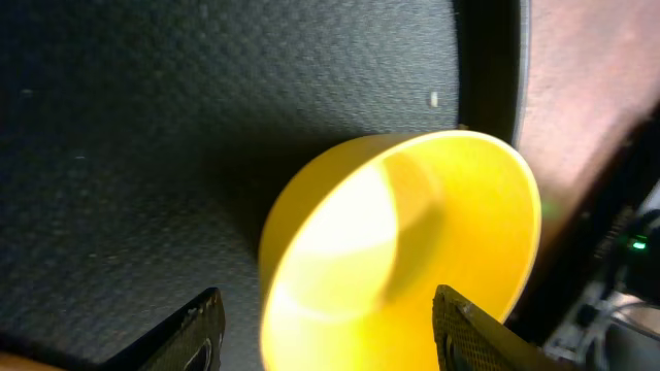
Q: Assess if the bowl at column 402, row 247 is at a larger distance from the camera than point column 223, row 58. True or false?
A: true
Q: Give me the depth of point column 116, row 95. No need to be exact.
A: From the viewpoint of this photo, point column 116, row 95 is 10 centimeters away.
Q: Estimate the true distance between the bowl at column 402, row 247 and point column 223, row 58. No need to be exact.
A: A straight line from the bowl at column 402, row 247 to point column 223, row 58 would be 13 centimeters long.
